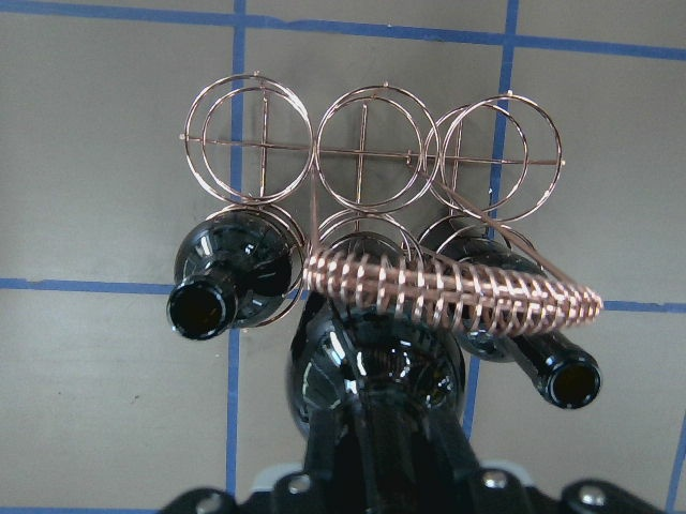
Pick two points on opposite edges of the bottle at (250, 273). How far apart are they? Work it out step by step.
True size ≈ 7.2 cm
Endpoints: (175, 271), (295, 275)
Apparent size = √((295 - 175)² + (275 - 271)²) = 120 px
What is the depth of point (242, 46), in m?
0.423
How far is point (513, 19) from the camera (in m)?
0.433
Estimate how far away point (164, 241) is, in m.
0.452
